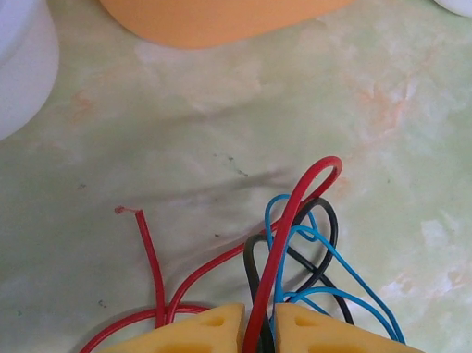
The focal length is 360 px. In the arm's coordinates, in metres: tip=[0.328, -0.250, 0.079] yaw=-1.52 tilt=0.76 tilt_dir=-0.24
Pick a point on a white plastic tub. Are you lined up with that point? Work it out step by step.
White plastic tub: pixel (7, 33)
Going straight down, the gripper lands at: (221, 284)
Gap right in the picture ≈ -0.066 m
Gap up in the picture ≈ 0.062 m
Picture right, in the arm's axes = (cos(yaw), sin(yaw)) = (cos(-1.52), sin(-1.52)) = (0.051, -0.999)
Picture up, in the arm's axes = (-sin(yaw), cos(yaw)) = (0.999, 0.051)
Move = gap right × picture right + gap up × picture up = -0.066 × (0.051, -0.999) + 0.062 × (0.999, 0.051) = (0.059, 0.069) m
Target = tip + move = (0.328, -0.250) + (0.059, 0.069) = (0.387, -0.181) m
Length of the move = √(0.059² + 0.069²) = 0.091 m
Lined up (within 0.02 m)? 0.091 ≥ 0.02, so no
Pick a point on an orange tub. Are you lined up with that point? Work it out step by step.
Orange tub: pixel (186, 6)
Going straight down, the gripper lands at: (221, 284)
Gap right in the picture ≈ -0.023 m
Gap up in the picture ≈ 0.091 m
Picture right, in the arm's axes = (cos(yaw), sin(yaw)) = (cos(-1.52), sin(-1.52)) = (0.051, -0.999)
Picture up, in the arm's axes = (-sin(yaw), cos(yaw)) = (0.999, 0.051)
Move = gap right × picture right + gap up × picture up = -0.023 × (0.051, -0.999) + 0.091 × (0.999, 0.051) = (0.090, 0.028) m
Target = tip + move = (0.328, -0.250) + (0.090, 0.028) = (0.418, -0.222) m
Length of the move = √(0.090² + 0.028²) = 0.094 m
Lined up (within 0.02 m)? 0.094 ≥ 0.02, so no
